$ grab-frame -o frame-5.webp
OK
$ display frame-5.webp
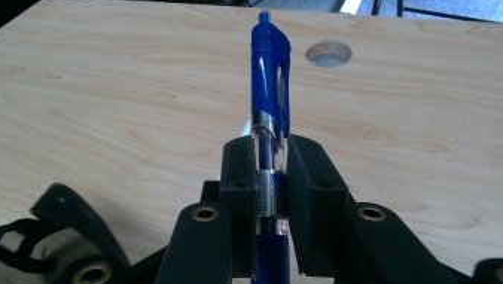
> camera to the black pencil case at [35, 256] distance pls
23.5 centimeters
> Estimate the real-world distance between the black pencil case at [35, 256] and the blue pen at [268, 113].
23.0 centimeters
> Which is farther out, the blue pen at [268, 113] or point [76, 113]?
point [76, 113]
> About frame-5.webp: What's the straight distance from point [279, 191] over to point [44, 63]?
47.4 centimeters
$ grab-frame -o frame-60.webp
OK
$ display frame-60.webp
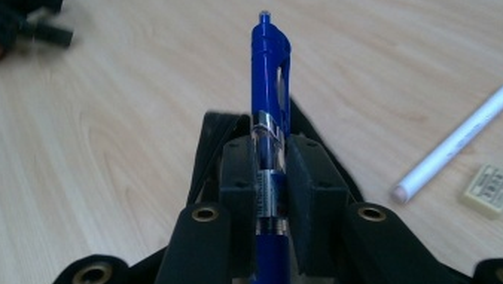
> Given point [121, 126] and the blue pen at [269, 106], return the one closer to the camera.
the blue pen at [269, 106]
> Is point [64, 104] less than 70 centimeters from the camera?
yes
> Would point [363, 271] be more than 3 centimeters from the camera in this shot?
yes
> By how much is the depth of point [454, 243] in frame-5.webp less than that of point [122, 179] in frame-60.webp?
5.7 centimeters
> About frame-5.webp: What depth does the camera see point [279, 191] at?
10.0 centimeters
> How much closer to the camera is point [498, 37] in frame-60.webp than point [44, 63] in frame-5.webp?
13.2 centimeters
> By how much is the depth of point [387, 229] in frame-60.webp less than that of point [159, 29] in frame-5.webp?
38.9 centimeters
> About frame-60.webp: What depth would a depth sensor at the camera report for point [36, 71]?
38.2 centimeters
